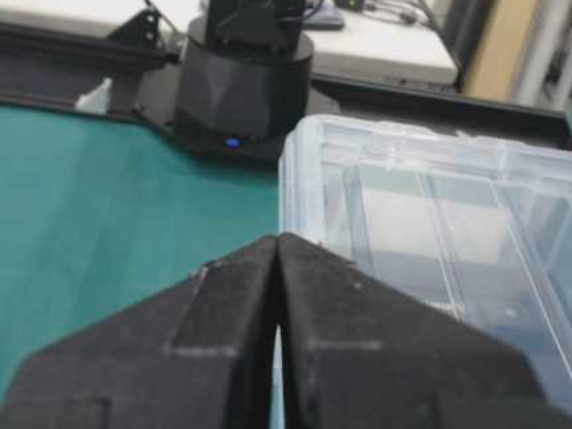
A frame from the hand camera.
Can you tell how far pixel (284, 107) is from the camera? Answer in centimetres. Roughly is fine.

74 centimetres

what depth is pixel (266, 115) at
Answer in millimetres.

733 millimetres

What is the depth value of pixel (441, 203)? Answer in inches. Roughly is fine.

20 inches

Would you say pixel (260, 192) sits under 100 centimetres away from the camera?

yes

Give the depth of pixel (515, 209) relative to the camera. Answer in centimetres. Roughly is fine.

51 centimetres

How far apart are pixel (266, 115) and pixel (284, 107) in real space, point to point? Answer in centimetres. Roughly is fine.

2 centimetres

